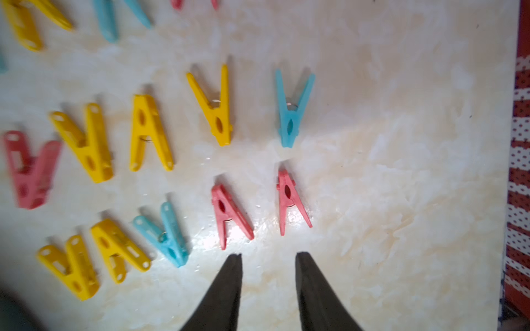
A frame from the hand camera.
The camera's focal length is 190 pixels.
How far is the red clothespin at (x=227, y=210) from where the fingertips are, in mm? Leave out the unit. 72
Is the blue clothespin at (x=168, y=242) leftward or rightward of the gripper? left
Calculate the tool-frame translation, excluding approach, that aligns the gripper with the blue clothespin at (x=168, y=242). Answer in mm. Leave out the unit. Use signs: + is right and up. [-86, -41]
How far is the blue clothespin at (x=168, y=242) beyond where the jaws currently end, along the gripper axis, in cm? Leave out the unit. 5.3
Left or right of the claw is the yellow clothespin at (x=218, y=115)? left
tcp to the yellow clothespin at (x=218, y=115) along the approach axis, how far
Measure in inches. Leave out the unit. 3.1
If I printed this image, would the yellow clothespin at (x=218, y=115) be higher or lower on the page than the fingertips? higher
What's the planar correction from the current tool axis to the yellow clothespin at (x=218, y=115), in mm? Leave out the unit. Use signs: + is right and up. [-37, 55]
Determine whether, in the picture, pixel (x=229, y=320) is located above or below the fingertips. below
